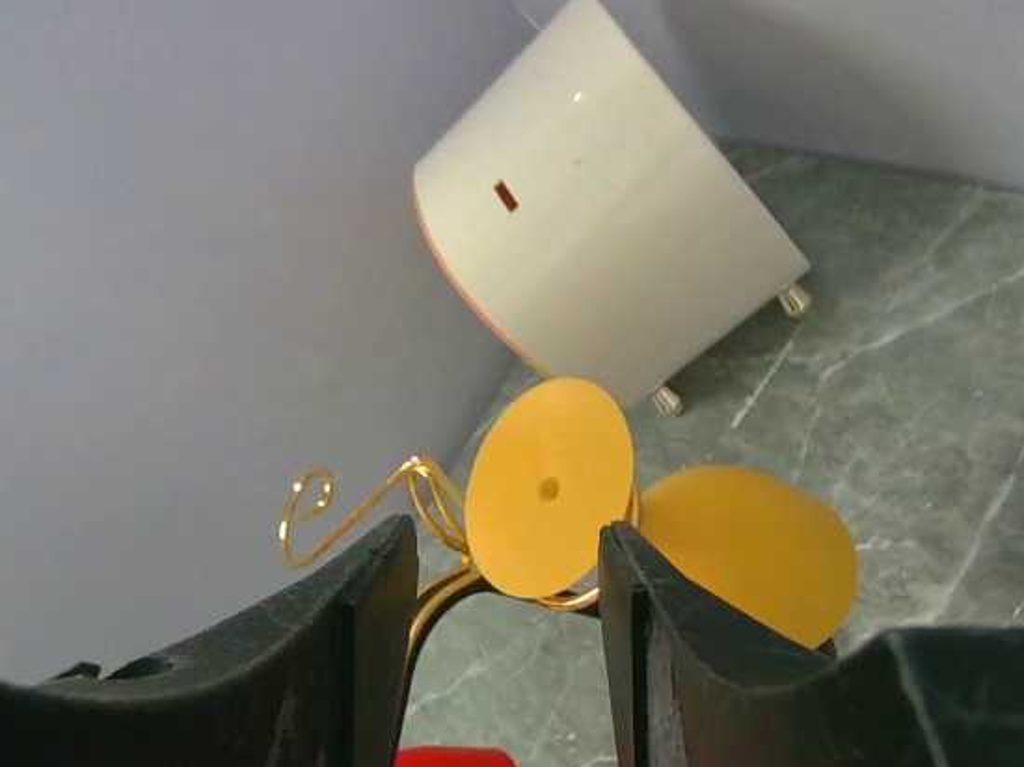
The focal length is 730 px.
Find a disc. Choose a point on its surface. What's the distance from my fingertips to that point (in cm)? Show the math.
Where the fingertips would meet: at (520, 524), depth ≈ 14.9 cm
Disc: at (552, 470), depth ≈ 24.8 cm
Forward = object depth - fingertip depth = 24.8 - 14.9 = 9.9 cm
Right of the fingertips ≈ 0.9 cm
Down from the fingertips ≈ -0.7 cm
Total distance = sqrt(forward^2 + right^2 + down^2) = sqrt(9.9^2 + 0.9^2 + (-0.7)^2) = 10.0 cm
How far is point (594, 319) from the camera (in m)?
0.458
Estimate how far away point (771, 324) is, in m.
0.568
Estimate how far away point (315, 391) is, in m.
0.708
